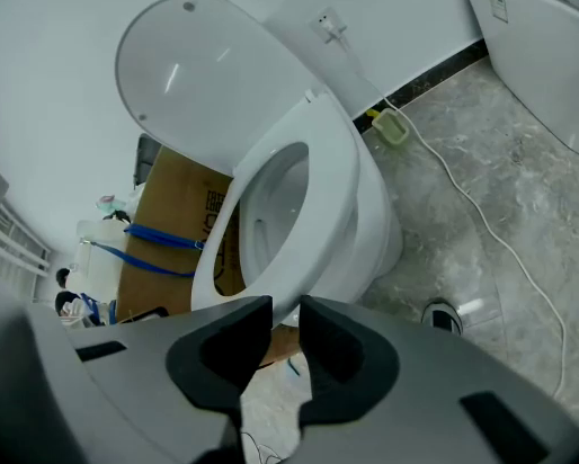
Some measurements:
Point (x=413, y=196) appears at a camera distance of 49.0 cm.
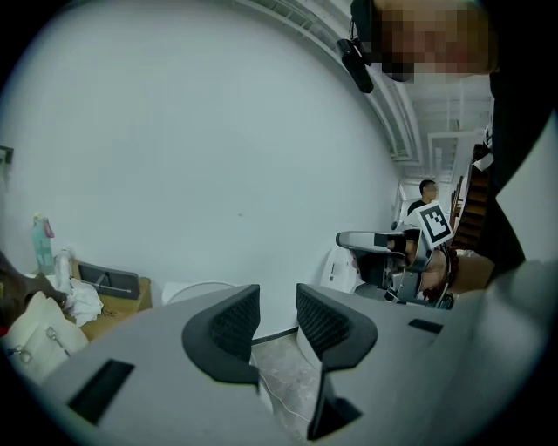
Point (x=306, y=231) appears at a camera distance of 90.0 cm.
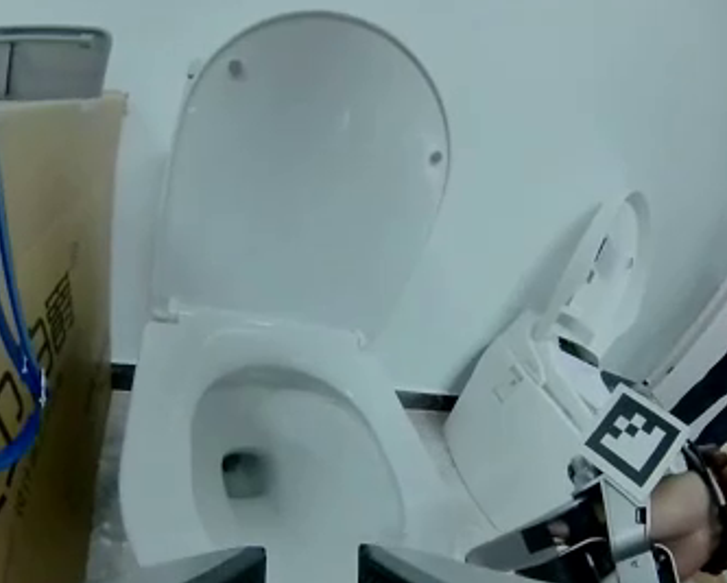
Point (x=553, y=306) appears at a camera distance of 94.4 cm.
